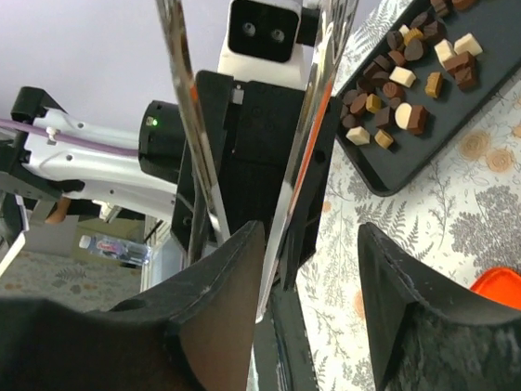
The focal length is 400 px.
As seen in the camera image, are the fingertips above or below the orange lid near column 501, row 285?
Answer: The fingertips appear above the orange lid near column 501, row 285 in the camera image.
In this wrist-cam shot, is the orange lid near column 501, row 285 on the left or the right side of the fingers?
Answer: Right, no doubt.
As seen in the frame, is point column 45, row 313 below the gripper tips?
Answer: Yes.
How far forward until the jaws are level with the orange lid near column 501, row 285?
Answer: 90 millimeters in the pointing direction.
